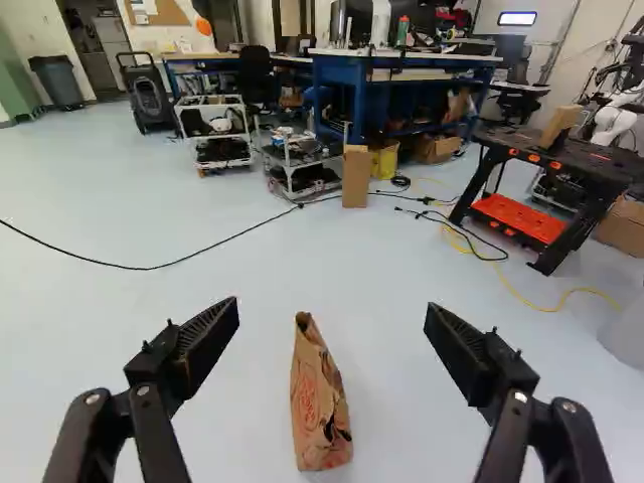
From the camera's viewpoint, the closer of the black work table at (549, 161) and the blue workbench at (414, 63) is the black work table.
Along its longest axis, the upright cardboard box at (356, 180) measures 0.46 m.
The grocery bag at (320, 417) and the yellow bin at (384, 161) differ in depth, and the closer of them is the grocery bag.
